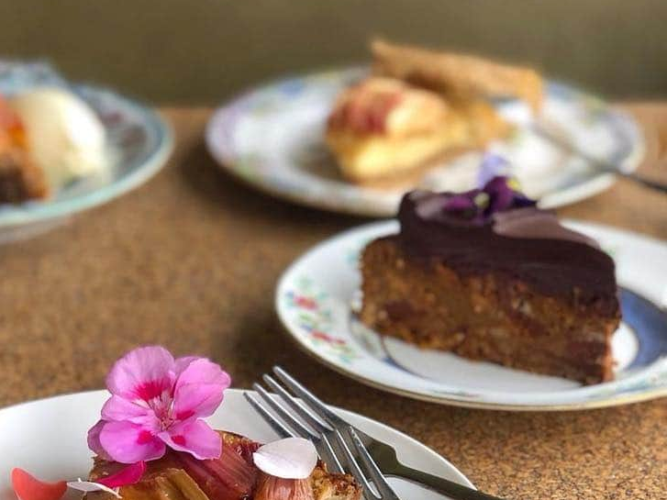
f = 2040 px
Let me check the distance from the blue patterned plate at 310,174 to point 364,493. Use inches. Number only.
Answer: 14.3
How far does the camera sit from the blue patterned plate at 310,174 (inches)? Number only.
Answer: 38.4
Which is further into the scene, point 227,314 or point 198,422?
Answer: point 227,314
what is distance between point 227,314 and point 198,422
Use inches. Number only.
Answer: 7.9
